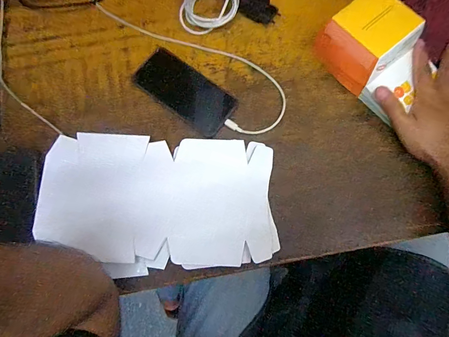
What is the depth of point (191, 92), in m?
0.47
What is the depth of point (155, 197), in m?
0.41
